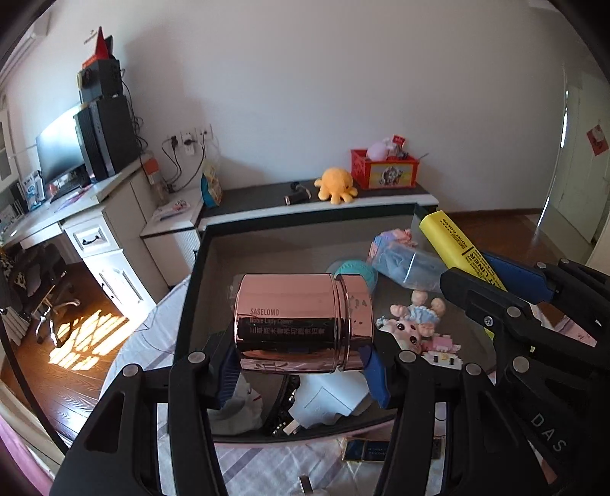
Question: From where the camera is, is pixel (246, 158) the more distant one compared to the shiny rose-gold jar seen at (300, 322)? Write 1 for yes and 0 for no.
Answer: 1

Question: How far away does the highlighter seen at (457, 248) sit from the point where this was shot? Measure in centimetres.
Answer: 10.4 centimetres or so.

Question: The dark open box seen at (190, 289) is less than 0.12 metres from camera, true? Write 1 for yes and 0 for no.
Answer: 0

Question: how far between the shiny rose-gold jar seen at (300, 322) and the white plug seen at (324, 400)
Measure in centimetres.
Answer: About 8.8 centimetres, straight-line.

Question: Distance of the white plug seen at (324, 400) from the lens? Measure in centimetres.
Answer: Estimated at 12.9 centimetres.

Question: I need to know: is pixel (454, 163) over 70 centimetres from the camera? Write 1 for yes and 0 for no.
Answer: 1

